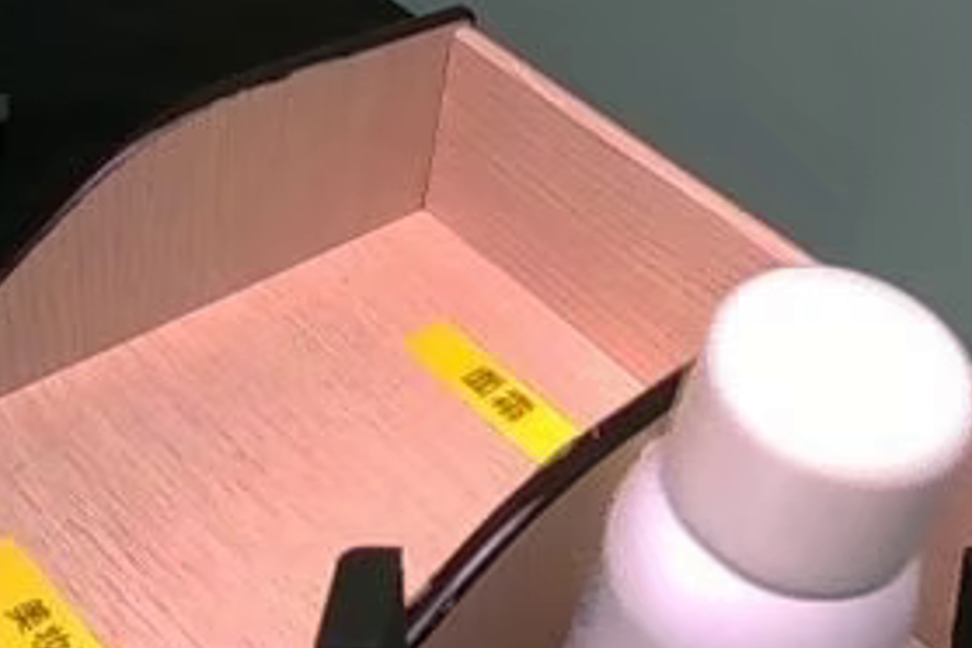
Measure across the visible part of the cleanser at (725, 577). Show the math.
Physical size ≈ 4.1 cm
Opposite edges: (606, 538), (906, 638)
Size in the image = √((906 − 606)² + (638 − 538)²) = 316 px
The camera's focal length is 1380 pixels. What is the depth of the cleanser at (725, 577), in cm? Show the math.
Distance from the camera = focal length × physical size / size in the image = 1380 × 4.1 / 316 = 17.9 cm
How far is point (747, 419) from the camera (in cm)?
16.1
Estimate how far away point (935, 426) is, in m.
0.16
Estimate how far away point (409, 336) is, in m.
0.31
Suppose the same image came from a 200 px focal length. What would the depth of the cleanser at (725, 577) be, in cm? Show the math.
Distance from the camera = focal length × physical size / size in the image = 200 × 4.1 / 316 = 2.6 cm
